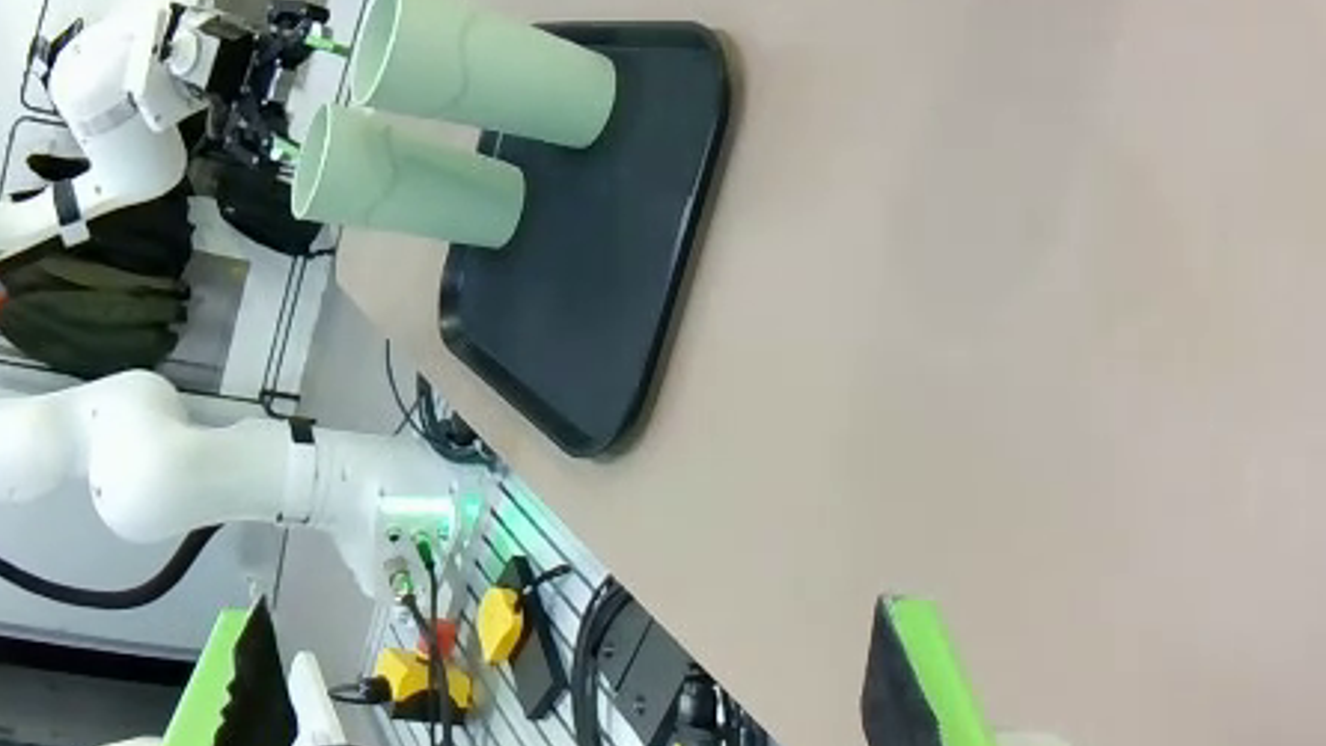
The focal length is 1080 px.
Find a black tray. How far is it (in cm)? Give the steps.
Position in the image: (560, 319)
Opposite edges: (526, 413), (635, 24)
Span in pixels = √((635 - 526)² + (413 - 24)²) = 404 px
Physical span ≈ 26.3 cm
Depth = focal length · physical span / span in pixels = 1080 · 26.3 / 404 = 70.3 cm
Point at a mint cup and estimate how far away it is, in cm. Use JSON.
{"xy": [435, 54], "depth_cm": 62.7}
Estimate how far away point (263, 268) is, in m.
4.562
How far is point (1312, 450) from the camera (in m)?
0.265
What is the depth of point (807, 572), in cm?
45.9
